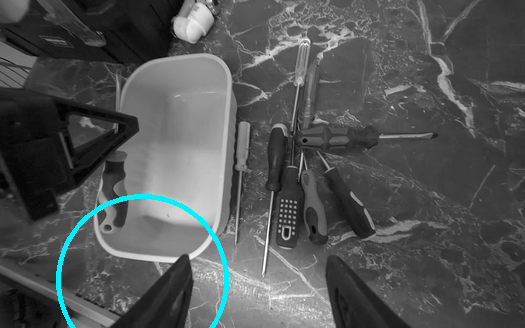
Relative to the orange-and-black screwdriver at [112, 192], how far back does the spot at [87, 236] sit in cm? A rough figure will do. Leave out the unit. 11
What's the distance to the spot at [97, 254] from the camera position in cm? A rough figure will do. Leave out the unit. 28
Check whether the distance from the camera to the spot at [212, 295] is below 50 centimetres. yes
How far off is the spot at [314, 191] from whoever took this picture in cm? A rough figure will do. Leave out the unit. 23
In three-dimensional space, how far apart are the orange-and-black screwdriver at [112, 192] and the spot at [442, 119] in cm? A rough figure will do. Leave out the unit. 39
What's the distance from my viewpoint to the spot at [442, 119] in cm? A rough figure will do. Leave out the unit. 24
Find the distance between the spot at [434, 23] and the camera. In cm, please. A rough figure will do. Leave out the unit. 27
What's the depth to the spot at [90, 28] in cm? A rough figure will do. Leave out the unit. 27
